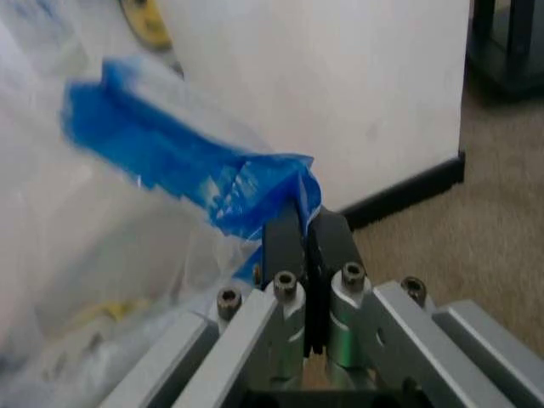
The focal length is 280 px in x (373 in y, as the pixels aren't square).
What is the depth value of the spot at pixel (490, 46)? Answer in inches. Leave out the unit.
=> 29.5
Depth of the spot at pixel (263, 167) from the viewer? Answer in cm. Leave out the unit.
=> 13.5
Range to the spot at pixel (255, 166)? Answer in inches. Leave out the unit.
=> 5.4
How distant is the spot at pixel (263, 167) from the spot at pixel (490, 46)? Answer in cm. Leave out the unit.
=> 92.5
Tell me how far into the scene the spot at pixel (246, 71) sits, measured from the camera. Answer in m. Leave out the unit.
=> 0.422
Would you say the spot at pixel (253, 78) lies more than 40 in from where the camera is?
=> no
